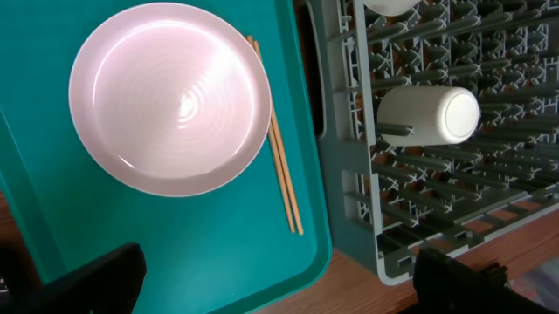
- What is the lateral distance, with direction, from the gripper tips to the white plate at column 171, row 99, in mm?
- left 111 millimetres
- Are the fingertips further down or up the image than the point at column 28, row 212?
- down
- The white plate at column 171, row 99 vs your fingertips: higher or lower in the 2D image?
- higher
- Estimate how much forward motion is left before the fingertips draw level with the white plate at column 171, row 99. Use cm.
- 21.4 centimetres
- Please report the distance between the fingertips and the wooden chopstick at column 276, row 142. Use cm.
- 24.7 centimetres
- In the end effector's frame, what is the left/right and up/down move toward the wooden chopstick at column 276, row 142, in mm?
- left 5 millimetres, then down 59 millimetres
